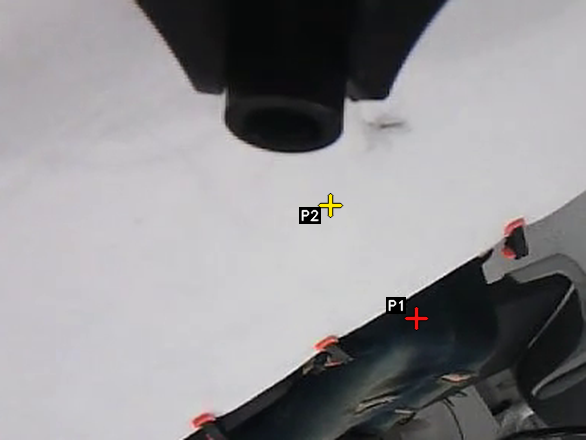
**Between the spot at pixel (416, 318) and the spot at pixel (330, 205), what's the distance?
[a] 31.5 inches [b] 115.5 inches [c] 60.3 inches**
[a]

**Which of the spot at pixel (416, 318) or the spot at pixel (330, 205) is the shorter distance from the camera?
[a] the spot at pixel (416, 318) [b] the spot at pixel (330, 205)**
[b]

